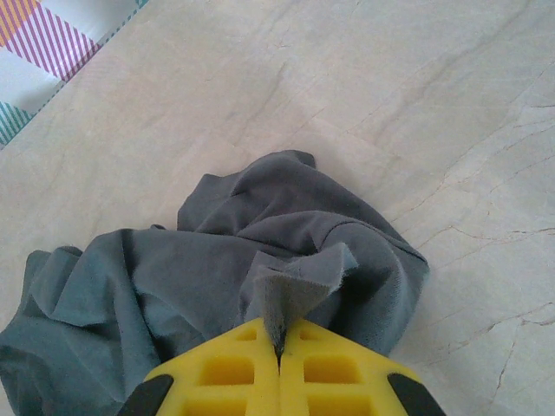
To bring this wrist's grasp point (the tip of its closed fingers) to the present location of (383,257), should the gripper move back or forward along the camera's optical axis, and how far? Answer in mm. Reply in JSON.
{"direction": "forward", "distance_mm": 97}

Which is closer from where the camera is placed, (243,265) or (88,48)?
(243,265)

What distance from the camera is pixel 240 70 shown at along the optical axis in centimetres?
35.7

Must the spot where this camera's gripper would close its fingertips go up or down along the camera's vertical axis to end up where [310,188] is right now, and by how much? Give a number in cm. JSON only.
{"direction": "up", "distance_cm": 5.1}

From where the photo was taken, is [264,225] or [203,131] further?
[203,131]

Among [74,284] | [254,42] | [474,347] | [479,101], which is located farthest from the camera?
[254,42]

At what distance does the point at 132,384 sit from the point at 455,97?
1.105ft

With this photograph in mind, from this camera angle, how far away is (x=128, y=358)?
27.7cm

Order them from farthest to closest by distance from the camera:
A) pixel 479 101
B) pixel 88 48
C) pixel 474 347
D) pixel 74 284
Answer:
pixel 88 48 > pixel 74 284 > pixel 479 101 > pixel 474 347

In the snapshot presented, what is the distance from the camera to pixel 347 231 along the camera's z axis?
0.21m

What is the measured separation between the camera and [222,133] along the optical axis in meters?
0.35

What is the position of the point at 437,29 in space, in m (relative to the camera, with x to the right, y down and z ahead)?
(0.130, -0.143, 0.268)

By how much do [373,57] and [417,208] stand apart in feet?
0.45

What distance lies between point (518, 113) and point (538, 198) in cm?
6.0

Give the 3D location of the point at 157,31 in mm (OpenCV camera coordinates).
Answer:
(-151, -231, 439)

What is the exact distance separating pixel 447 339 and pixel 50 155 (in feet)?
1.79

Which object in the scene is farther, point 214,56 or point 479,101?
point 214,56

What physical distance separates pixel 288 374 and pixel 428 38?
0.958 feet

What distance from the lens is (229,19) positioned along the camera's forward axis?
1.250ft

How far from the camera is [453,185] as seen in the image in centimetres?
24.0

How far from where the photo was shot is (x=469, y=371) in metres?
0.21

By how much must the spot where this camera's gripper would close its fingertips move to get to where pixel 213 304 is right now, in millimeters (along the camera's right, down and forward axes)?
(-47, 38, 167)

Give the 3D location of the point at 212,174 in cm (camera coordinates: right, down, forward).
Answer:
(-6.1, -3.5, 34.4)

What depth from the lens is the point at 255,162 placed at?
284 mm

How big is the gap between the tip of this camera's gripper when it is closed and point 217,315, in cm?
17.5

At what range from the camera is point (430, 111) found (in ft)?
0.85

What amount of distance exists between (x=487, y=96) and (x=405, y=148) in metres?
0.07
